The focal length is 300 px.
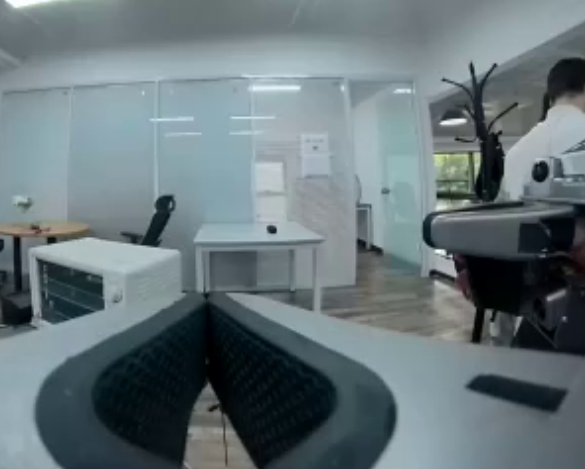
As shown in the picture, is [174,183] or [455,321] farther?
[174,183]

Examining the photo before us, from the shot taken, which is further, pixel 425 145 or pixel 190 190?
pixel 425 145

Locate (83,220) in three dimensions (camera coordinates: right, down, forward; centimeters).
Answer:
(-229.6, -4.1, 283.6)

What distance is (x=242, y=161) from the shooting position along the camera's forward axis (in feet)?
10.26

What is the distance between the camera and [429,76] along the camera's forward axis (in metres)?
3.35

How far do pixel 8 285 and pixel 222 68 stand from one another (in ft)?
11.47

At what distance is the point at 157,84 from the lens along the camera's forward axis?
2770mm

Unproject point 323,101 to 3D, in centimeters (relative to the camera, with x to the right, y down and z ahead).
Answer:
(40.4, -145.9, 321.6)

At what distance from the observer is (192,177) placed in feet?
9.95

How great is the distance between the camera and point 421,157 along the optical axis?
3.58 m

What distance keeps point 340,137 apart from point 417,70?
1.41 metres

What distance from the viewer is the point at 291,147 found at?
3218 mm

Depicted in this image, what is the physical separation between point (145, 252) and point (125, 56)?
311.0 centimetres

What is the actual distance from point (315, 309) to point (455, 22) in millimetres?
3290

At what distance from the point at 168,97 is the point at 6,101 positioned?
7.386ft

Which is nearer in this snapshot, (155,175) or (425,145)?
(155,175)

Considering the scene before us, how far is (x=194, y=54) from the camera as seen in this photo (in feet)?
9.23

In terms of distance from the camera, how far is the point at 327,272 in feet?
11.62

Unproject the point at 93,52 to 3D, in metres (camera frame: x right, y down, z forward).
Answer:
(-2.282, -2.093, 2.516)

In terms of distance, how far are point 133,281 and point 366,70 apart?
3.56 meters

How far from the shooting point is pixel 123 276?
2.080 ft
